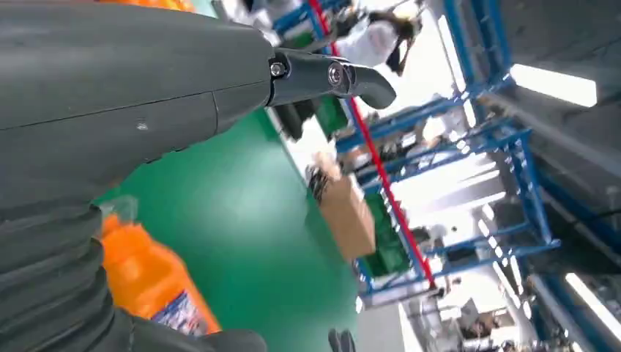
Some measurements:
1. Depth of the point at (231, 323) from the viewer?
~18.3 inches
